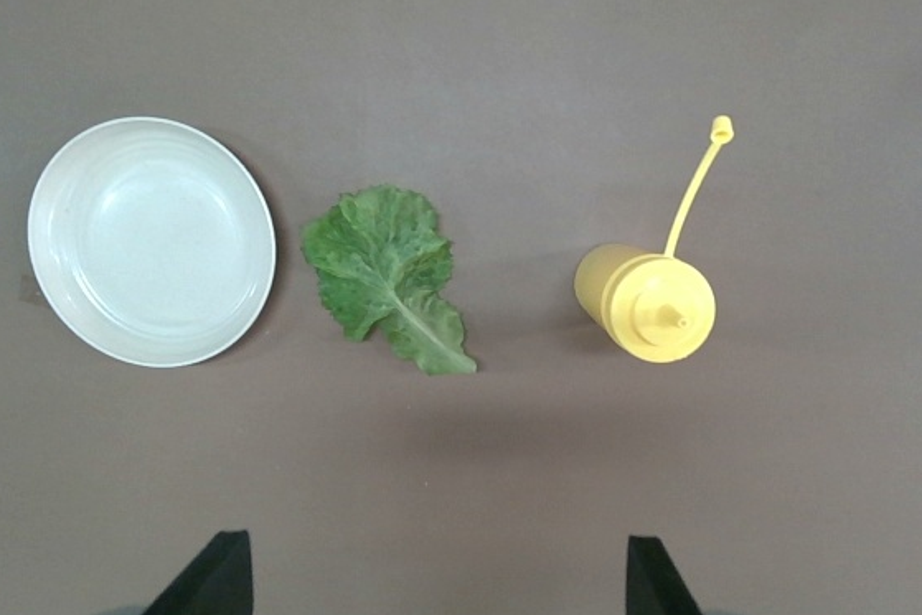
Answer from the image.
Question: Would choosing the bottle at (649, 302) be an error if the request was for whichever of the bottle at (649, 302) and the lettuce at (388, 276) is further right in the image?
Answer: no

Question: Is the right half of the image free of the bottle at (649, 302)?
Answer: no

